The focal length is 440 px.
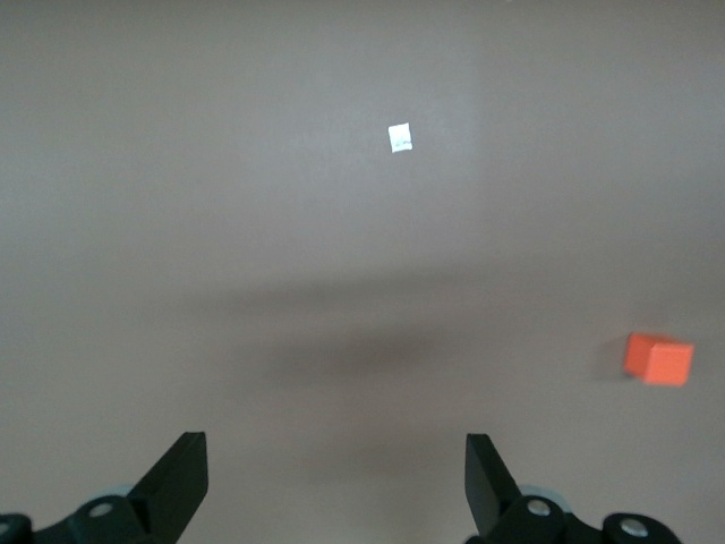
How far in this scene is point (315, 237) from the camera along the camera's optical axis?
542mm

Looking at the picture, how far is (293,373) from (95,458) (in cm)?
29.7

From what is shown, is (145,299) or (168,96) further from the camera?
(145,299)

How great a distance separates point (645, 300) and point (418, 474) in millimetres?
378

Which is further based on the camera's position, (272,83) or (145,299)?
(145,299)

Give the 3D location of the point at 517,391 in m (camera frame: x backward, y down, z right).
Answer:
(-0.583, 0.152, 0.201)

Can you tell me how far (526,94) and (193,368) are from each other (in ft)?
1.757

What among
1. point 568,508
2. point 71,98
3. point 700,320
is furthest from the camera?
point 568,508

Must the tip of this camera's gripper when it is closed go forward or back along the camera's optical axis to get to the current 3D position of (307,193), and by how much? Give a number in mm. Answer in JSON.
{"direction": "forward", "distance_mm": 368}

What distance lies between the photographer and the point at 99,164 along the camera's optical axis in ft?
1.709

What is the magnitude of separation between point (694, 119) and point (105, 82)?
0.700 meters

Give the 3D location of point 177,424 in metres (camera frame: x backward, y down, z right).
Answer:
(-0.582, 0.196, -0.252)

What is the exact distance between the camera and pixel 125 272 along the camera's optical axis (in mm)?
545

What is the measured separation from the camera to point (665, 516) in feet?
2.039

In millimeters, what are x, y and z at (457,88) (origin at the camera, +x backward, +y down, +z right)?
(-514, -221, 107)

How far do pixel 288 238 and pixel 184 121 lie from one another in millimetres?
182

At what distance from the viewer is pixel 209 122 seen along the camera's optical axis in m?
0.515

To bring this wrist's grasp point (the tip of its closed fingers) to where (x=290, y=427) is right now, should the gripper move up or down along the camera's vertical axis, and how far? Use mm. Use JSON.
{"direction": "down", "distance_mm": 139}

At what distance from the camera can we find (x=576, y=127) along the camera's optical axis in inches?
20.64

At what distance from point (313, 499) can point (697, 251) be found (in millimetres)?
603

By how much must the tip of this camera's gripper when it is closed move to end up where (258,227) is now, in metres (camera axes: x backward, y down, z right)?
(-0.374, -0.123, -0.121)

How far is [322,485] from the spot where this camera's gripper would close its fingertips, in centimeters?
49.4

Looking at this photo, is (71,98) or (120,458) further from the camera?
(120,458)

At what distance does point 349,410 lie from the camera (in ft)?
1.912

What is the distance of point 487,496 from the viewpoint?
12.3 centimetres

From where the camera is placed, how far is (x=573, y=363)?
22.73 inches

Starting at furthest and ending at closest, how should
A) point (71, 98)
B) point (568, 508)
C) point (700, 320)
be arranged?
point (568, 508) > point (700, 320) > point (71, 98)
